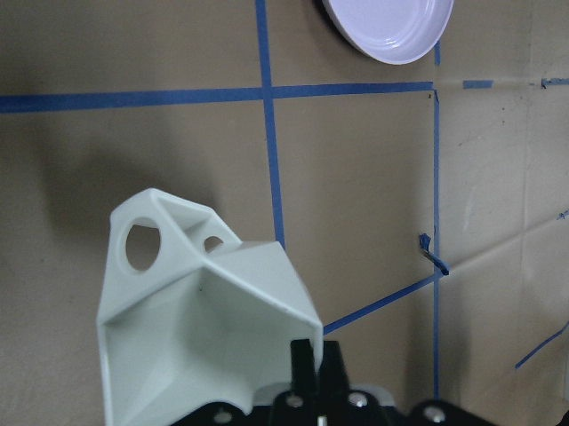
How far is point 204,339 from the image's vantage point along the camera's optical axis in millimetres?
193

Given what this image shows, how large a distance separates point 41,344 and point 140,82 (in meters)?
0.186

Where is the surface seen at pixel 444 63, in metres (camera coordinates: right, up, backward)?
(0.182, 0.175, -0.481)

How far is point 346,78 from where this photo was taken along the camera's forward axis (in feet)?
1.289

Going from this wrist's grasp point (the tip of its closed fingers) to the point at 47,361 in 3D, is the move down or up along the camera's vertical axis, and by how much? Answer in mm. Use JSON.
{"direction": "down", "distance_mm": 41}

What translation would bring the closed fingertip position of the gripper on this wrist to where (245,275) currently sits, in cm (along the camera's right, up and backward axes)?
(-3.0, 3.2, -1.2)

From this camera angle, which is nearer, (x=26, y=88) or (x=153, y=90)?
(x=26, y=88)

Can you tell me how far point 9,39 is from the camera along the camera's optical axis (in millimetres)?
235

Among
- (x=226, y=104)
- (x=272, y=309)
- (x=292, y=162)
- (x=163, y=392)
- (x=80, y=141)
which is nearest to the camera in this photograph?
(x=163, y=392)

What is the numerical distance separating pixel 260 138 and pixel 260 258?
0.169m

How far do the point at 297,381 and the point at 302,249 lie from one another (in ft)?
0.874

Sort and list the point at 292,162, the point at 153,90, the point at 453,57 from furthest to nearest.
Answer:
the point at 453,57 → the point at 292,162 → the point at 153,90

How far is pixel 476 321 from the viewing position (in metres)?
0.616

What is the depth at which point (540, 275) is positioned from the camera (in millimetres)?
736

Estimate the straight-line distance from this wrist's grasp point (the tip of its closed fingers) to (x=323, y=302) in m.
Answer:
0.261

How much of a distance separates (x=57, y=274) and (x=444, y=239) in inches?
17.37

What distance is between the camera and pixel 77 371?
284 mm

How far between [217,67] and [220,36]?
0.023 meters

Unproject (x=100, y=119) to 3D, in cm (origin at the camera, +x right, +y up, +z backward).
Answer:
(-12.4, 6.1, -27.0)

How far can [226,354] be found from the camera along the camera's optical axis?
193 mm

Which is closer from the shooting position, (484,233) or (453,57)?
(453,57)

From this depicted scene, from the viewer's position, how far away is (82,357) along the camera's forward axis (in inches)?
11.18

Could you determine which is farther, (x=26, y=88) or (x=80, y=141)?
(x=80, y=141)

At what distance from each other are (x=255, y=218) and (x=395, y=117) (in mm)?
200

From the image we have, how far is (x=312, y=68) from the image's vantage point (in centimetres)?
36.8

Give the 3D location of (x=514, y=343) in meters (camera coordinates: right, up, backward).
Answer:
(0.391, -0.227, -0.711)

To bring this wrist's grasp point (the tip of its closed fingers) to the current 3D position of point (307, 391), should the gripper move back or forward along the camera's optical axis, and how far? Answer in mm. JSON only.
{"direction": "back", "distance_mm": 42}
